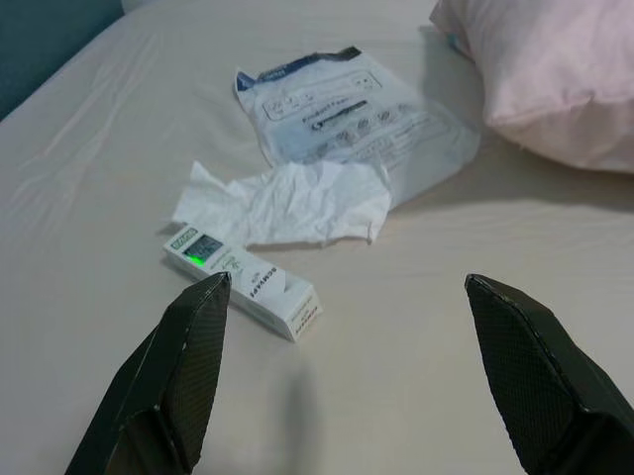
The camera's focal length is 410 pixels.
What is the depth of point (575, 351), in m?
0.075
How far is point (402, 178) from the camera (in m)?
0.354
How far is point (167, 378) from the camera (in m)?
0.069
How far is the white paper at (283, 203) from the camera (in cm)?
37.5
